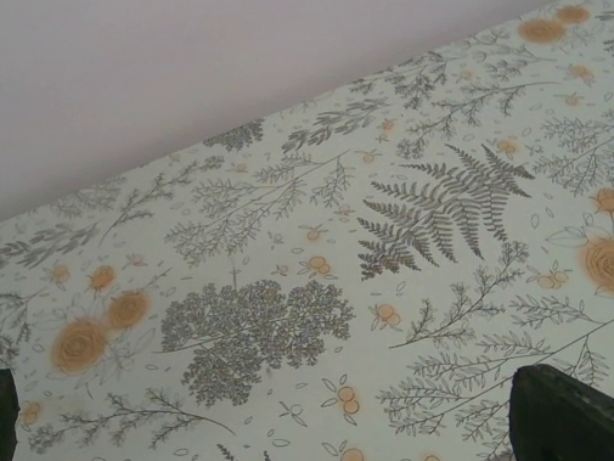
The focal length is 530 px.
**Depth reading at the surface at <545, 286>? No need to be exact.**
Maybe 36 cm.

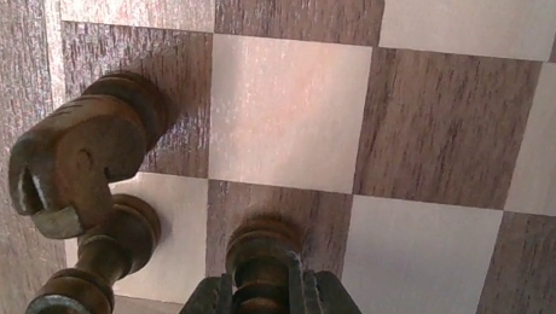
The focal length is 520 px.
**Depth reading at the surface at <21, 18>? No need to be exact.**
Maybe 10 cm.

